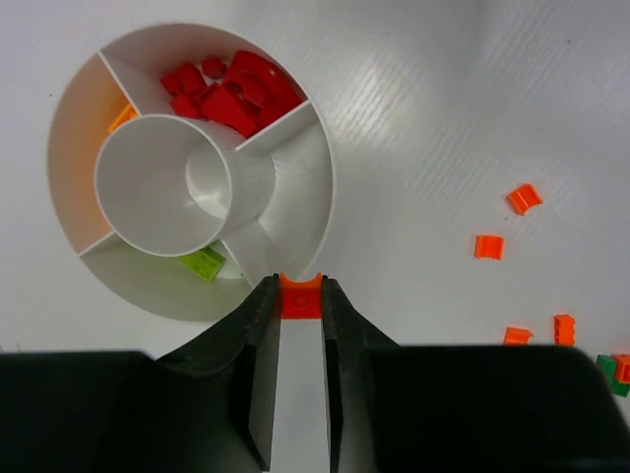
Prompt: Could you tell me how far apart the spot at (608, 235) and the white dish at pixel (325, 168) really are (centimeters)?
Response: 20.3

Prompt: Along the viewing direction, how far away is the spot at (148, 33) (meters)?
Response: 0.180

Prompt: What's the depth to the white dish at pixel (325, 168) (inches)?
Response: 10.0

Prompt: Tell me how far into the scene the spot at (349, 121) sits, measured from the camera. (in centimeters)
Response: 26.5

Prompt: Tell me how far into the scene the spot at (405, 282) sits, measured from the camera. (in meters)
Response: 0.286

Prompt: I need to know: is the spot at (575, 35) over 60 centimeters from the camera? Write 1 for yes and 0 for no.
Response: 0

